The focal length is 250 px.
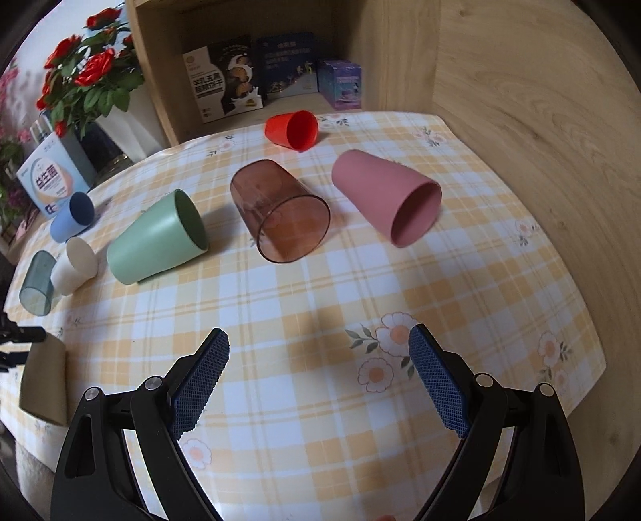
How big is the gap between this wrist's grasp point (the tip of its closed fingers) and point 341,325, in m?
0.070

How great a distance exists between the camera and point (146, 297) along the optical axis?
222mm

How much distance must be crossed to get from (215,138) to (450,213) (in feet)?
1.371

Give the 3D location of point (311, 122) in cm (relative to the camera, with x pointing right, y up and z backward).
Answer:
(-0.7, 22.3, -33.7)

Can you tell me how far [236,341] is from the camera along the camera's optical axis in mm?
193

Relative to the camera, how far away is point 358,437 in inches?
5.67

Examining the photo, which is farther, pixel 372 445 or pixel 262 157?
pixel 262 157

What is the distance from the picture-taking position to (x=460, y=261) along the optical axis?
22.2 centimetres

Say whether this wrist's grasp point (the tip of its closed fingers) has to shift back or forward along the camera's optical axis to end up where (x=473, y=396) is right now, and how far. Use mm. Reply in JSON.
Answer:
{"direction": "back", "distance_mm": 67}

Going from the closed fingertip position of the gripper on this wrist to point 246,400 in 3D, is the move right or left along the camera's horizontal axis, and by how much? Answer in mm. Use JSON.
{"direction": "left", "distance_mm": 54}

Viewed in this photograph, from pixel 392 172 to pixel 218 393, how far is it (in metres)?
0.236

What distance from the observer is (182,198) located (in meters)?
0.222

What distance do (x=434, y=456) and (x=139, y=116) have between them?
0.647 metres

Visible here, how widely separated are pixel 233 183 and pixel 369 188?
0.132 m

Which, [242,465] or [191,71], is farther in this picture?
[191,71]

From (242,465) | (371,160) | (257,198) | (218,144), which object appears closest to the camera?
(242,465)

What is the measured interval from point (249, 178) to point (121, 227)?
257mm

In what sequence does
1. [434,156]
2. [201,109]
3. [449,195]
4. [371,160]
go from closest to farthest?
[371,160] → [449,195] → [434,156] → [201,109]

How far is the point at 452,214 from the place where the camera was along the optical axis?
0.852 ft

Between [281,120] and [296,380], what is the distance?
0.334 meters

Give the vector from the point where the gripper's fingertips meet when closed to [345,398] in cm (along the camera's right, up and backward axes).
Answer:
(2.0, -5.9, -3.3)

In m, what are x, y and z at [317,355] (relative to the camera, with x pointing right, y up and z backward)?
(0.001, -0.068, -0.183)

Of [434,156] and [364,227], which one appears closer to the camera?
[364,227]

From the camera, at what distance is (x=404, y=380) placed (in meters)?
0.165

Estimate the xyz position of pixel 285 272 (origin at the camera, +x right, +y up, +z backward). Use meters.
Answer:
(-0.029, -0.005, -0.228)

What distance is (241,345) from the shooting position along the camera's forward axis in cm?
19.0

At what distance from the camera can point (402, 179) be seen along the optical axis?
192mm
